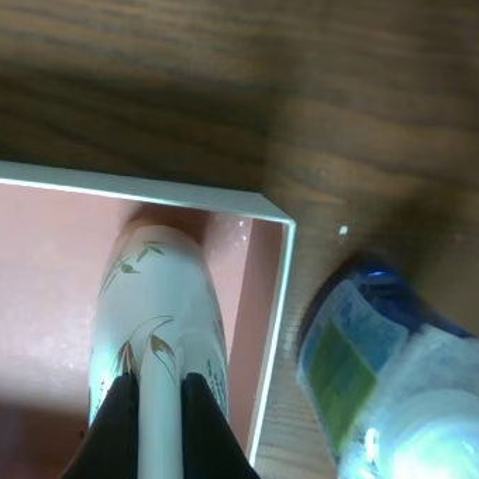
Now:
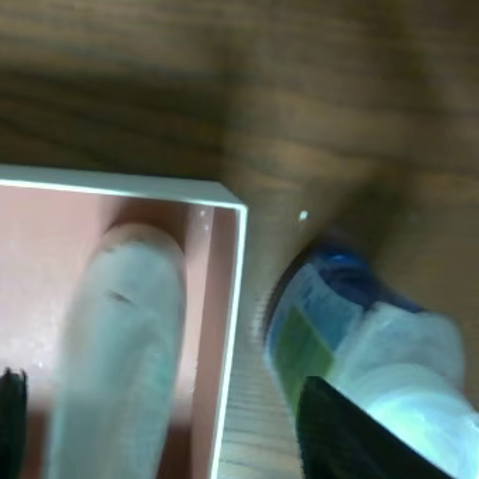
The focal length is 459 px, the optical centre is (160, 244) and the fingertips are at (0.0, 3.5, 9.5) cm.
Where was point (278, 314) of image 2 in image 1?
[313, 330]
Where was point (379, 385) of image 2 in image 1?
[426, 410]
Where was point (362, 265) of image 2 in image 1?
[401, 282]
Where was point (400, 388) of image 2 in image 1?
[449, 415]
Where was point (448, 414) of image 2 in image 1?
out of view
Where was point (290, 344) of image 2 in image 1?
[327, 361]
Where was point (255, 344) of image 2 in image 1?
[288, 359]
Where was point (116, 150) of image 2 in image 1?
[158, 156]
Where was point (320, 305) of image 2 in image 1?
[361, 323]
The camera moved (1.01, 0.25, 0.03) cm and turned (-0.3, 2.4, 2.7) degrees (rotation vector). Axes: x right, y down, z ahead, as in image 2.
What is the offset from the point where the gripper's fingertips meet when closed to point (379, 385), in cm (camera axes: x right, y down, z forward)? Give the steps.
In image 1: (426, 410)
Lens distortion: small
Without the rotation = (426, 410) rotated by (0.3, -2.4, -2.7) degrees = (408, 392)
Shift in x = 408 - 379 = 29 px
Pixels from centre = 408 - 160 = 248 px
Depth = (focal length * move right - pixels from centre * move ahead) / shift = (459 * 1.01 - 248 * 0.03) / 29 = (463.59 - 7.44) / 29 = 456.15 / 29 = 15.7 cm
Right of the camera = (x - centre x) * depth / focal length = (379 - 160) * 15.7 / 459 = 7.5 cm
Down from the camera = (y - centre y) * depth / focal length = (385 - 244) * 15.7 / 459 = 4.8 cm
Offset = (right, down, depth) - fingertips = (7.5, 4.8, 15.7) - (0.0, 3.5, 9.5) = (7.5, 1.3, 6.2) cm
Between the fingers? no
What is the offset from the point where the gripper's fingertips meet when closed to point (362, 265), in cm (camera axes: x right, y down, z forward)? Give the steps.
In image 1: (401, 282)
Lens distortion: small, but there's too little parallax to triangulate reliably
Depth by eye ≈ 24.9 cm
Right of the camera = (x - centre x) * depth / focal length = (362 - 160) * 24.9 / 459 = 11.0 cm
Down from the camera = (y - centre y) * depth / focal length = (265 - 244) * 24.9 / 459 = 1.1 cm
Offset = (right, down, depth) - fingertips = (11.0, 1.1, 24.9) - (0.0, 3.5, 9.5) = (11.0, -2.4, 15.4) cm
Between the fingers? no
